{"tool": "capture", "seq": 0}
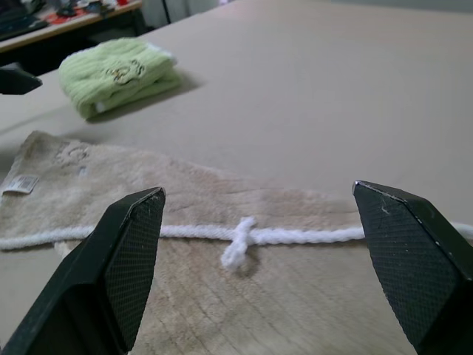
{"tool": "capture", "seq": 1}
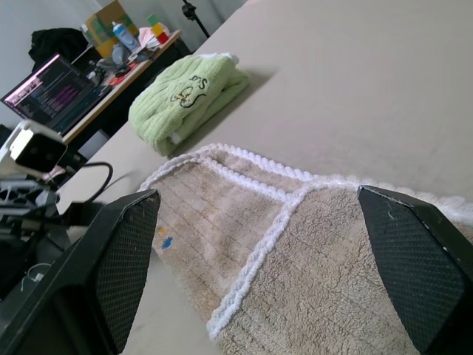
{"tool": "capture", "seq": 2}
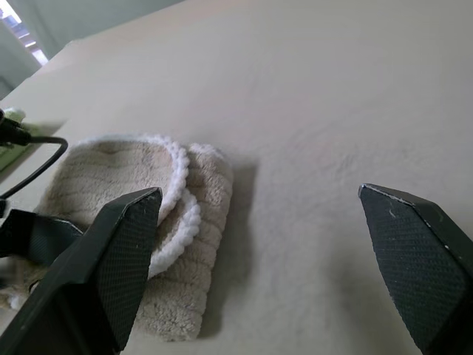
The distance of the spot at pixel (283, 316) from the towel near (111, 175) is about 6 inches.
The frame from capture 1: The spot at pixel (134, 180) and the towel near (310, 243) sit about 11 inches from each other.
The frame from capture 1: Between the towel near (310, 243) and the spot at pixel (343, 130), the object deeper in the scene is the spot at pixel (343, 130).
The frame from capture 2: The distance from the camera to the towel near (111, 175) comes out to 9 inches.
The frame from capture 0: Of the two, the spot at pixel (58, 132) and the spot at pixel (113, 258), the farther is the spot at pixel (58, 132).
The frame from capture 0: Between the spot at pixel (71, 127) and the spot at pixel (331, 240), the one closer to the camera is the spot at pixel (331, 240).
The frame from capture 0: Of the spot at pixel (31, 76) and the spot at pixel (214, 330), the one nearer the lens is the spot at pixel (214, 330).
